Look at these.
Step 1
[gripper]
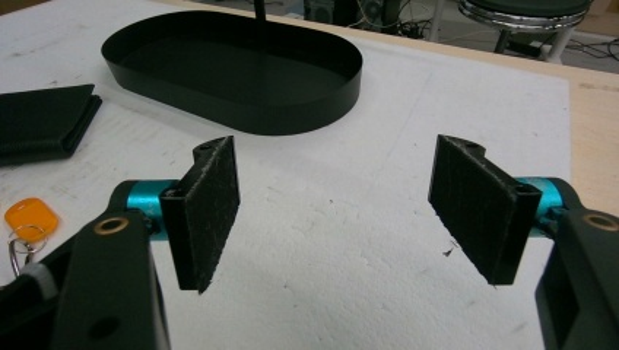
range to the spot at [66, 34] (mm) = 453
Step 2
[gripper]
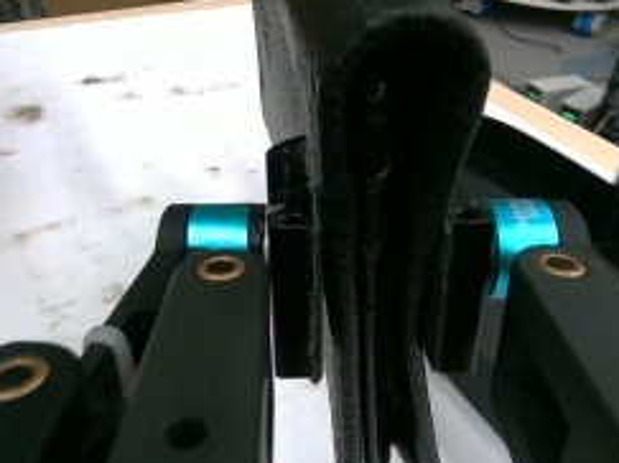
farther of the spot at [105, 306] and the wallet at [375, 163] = spot at [105, 306]
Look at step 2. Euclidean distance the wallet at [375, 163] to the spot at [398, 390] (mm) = 42
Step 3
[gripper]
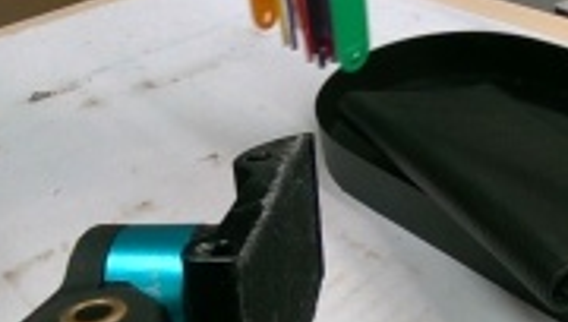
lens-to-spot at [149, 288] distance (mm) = 85
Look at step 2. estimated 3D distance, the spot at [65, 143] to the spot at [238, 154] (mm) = 117
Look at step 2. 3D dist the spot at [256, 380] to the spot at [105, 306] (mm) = 226
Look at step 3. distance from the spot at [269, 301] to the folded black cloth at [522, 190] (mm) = 190
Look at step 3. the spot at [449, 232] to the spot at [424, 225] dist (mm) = 19
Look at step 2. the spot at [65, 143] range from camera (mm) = 372
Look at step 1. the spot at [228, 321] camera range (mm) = 162
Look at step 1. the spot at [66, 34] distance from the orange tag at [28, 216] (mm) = 371
